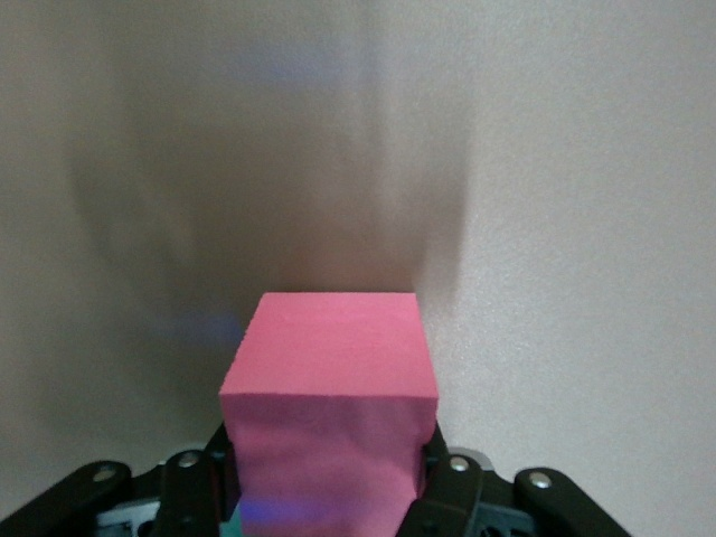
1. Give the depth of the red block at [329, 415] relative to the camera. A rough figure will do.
The camera is 12 cm from the red block at [329, 415].
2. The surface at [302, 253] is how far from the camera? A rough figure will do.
17 cm from the camera.
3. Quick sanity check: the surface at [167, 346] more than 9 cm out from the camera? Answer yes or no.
yes
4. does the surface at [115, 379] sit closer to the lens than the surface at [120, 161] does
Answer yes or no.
no
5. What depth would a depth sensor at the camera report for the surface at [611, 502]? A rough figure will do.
Maybe 20 cm.
